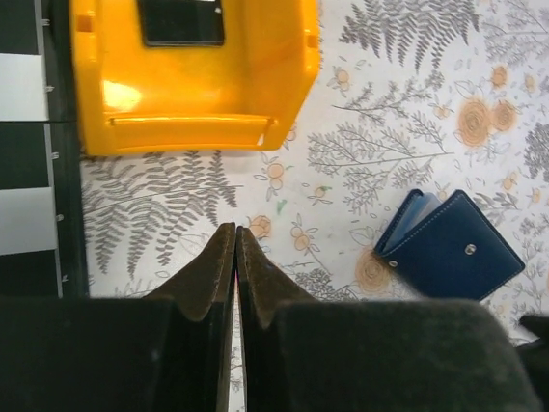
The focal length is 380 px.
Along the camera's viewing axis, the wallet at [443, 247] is 30.8 centimeters out.
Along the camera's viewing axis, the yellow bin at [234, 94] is 26.4 centimeters out.
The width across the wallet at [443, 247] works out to 11.0 centimeters.
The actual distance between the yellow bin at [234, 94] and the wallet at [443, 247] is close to 21.0 centimeters.
